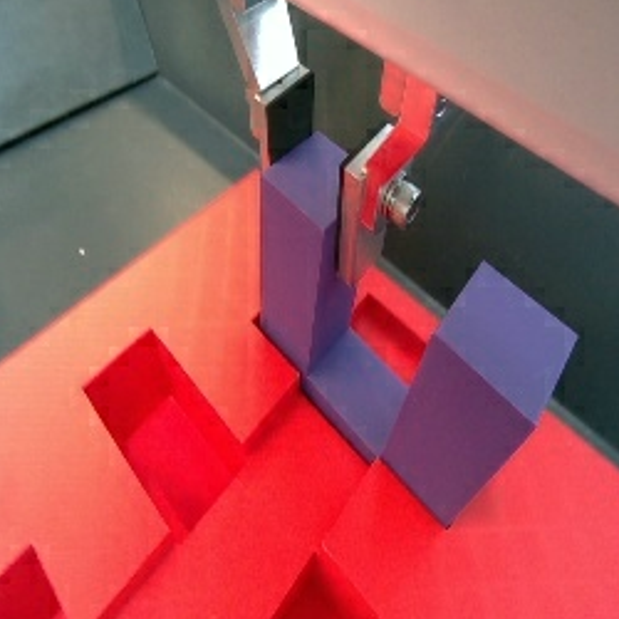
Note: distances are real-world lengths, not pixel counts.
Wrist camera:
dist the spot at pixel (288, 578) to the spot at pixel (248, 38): 13.7 cm
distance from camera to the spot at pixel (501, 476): 15.4 cm
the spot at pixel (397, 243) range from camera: 27.3 cm
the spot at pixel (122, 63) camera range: 36.9 cm
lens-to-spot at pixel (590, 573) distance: 13.8 cm
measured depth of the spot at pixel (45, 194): 29.2 cm
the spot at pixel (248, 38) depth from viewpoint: 11.8 cm
